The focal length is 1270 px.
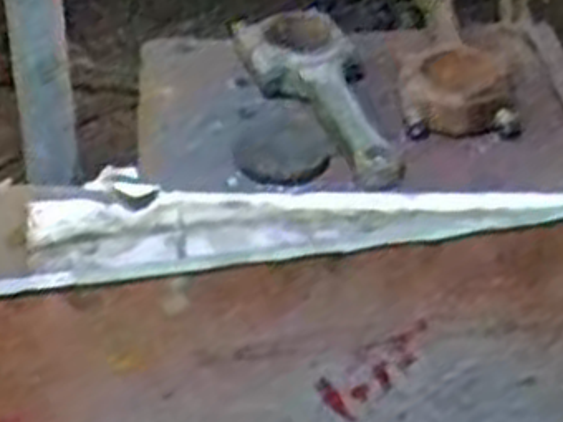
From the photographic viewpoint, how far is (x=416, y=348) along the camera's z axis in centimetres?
122.3

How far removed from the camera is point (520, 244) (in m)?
1.151

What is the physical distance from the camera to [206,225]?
3.689ft

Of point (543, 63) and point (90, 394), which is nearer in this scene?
point (90, 394)

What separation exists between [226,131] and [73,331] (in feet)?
1.416

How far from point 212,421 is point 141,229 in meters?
0.236

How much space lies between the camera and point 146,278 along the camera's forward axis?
106.0 centimetres

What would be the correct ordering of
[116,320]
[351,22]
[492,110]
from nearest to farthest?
[116,320]
[492,110]
[351,22]

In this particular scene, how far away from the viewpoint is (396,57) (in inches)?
57.14

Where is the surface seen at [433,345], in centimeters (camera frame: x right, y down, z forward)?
(14.5, 12.8, 123.1)

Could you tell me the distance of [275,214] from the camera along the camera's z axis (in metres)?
1.121

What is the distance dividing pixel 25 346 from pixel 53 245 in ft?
0.294

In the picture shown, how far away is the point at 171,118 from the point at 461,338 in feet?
1.387

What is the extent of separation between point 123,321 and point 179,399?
14.2cm

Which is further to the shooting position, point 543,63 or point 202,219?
point 543,63

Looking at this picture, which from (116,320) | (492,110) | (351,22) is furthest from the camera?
(351,22)

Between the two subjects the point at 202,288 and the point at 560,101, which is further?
the point at 560,101

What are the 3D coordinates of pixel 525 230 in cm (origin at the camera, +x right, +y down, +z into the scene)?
(21.7, 1.7, 113.6)

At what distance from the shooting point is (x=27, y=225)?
3.624 ft

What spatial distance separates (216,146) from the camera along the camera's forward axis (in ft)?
4.678

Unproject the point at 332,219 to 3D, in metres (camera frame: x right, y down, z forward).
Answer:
(0.044, 0.007, 1.122)

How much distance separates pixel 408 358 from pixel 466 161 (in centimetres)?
24.5

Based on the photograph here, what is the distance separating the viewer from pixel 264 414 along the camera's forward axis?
1.255 metres
